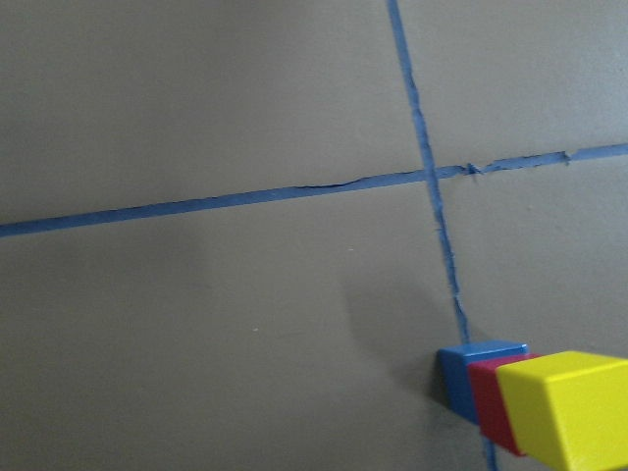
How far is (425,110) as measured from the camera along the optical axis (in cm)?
39.6

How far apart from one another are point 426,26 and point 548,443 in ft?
1.126

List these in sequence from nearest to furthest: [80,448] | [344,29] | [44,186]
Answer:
[80,448] → [44,186] → [344,29]

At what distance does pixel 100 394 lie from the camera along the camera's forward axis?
34.1cm

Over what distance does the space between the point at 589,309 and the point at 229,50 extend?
0.374 meters

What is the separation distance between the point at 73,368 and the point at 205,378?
0.099 metres

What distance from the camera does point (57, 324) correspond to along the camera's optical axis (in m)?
0.346

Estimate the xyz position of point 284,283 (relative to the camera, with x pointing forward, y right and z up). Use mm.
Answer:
(365, -24, -36)

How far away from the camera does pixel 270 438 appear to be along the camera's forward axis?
348mm

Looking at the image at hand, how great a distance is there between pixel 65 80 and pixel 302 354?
0.294 metres

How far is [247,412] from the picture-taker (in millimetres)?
349

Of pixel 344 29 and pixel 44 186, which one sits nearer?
pixel 44 186

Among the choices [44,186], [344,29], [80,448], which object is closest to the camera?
[80,448]

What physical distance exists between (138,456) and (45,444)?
0.225ft

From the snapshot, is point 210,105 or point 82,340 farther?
point 210,105

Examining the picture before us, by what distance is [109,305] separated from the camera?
351 millimetres

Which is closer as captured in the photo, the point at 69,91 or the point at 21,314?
the point at 21,314

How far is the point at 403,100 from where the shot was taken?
1.297ft

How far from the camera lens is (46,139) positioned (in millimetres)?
364

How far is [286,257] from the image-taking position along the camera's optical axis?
1.207 feet

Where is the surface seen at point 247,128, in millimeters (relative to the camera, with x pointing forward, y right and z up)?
(380, -56, 92)

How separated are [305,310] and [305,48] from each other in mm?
224

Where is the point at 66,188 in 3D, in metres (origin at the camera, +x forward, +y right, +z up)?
(0.360, -0.196, 0.039)
